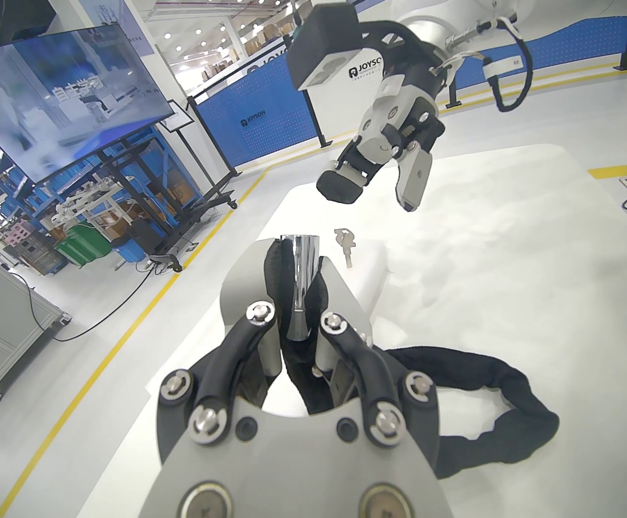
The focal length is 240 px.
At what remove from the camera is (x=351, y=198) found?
0.29 meters

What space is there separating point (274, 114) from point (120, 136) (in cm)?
171.3

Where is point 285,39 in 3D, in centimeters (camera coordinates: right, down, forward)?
(-27.7, -219.7, 226.5)

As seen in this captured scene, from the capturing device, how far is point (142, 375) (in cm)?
120.2

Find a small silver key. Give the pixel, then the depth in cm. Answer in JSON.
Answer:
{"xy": [345, 242], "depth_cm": 31.0}

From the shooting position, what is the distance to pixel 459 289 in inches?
11.33

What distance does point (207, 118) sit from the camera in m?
3.06

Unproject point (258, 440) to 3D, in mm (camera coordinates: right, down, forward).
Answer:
(-14, 45, 56)

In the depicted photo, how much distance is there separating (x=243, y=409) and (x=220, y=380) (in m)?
0.01

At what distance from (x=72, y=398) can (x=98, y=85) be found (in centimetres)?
222.6

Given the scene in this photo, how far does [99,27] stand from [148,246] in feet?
5.90

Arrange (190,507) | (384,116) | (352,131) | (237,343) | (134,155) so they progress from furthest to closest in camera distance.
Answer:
(352,131)
(134,155)
(384,116)
(237,343)
(190,507)

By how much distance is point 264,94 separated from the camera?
2.68m

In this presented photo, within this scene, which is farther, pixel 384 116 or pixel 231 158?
pixel 231 158

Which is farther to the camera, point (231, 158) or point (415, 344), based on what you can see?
point (231, 158)

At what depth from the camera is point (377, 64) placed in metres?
2.25

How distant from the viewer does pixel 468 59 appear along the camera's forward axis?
6.960 feet

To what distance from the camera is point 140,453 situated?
24.3 cm
